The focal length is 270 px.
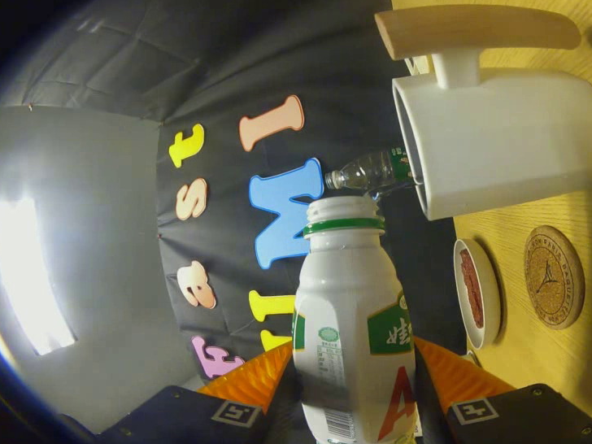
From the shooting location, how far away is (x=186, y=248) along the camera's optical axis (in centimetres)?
108.7

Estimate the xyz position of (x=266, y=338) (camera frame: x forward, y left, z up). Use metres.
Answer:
(0.912, 0.134, -0.491)

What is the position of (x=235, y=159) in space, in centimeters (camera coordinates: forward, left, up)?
(96.6, 23.6, 26.4)

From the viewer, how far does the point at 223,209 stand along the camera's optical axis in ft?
3.247

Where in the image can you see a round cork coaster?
[554,276]

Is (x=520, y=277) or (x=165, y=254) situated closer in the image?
(x=520, y=277)

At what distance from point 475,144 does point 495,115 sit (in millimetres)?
20

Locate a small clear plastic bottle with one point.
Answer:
(369,171)

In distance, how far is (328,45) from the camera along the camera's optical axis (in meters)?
0.779

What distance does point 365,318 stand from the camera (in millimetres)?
91

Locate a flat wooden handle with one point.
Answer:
(494,28)

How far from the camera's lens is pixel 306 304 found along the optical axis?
0.336 feet

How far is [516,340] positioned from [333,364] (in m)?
0.284

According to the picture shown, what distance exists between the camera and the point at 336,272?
10.1 centimetres

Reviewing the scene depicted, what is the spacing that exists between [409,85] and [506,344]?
37.2 centimetres

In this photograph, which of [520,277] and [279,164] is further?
[279,164]

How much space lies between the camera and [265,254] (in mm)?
906

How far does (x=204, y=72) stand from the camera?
0.925 metres

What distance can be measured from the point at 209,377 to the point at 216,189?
3.317ft

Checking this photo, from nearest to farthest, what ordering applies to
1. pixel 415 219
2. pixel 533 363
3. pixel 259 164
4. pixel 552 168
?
pixel 552 168, pixel 533 363, pixel 415 219, pixel 259 164
